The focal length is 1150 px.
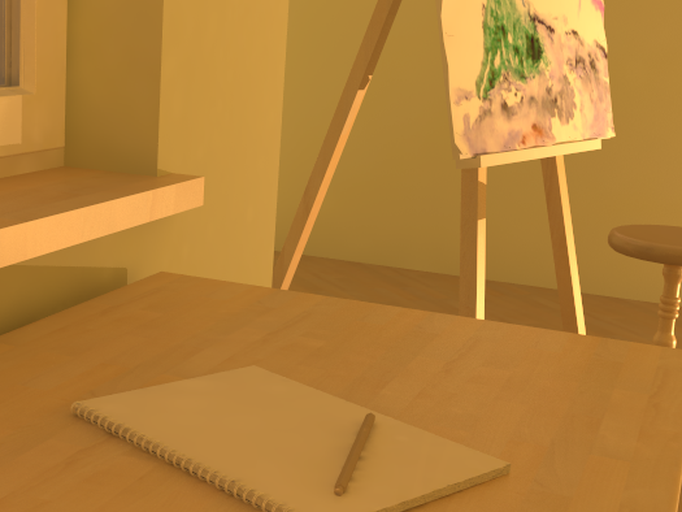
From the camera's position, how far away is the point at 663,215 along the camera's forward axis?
4731 millimetres

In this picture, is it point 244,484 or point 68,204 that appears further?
point 68,204

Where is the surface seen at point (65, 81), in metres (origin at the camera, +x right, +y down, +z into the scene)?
(-0.37, -0.24, 1.53)

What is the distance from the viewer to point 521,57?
10.5ft

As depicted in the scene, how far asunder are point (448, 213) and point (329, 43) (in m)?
0.90

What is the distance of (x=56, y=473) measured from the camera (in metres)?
0.84

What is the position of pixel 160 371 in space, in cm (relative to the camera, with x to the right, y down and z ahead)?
(-17, 11, 110)

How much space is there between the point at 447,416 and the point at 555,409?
11cm

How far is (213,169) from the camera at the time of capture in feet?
5.66

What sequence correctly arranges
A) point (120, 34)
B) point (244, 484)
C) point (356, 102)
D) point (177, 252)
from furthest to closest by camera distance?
point (356, 102)
point (177, 252)
point (120, 34)
point (244, 484)

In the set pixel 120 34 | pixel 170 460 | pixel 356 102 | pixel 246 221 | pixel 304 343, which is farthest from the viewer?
pixel 356 102

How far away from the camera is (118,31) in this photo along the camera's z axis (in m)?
1.53

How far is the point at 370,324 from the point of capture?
134 centimetres

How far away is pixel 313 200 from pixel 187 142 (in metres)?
2.07

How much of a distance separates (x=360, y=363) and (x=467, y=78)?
186cm

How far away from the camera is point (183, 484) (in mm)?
844

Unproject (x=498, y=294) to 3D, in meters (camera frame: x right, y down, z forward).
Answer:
(0.63, 0.16, 4.74)

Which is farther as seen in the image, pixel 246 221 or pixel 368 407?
pixel 246 221

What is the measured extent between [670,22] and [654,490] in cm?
398

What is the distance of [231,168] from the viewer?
1791 mm

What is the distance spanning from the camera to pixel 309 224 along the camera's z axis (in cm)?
375

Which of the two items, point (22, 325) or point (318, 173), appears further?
point (318, 173)

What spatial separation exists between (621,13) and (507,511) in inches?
161
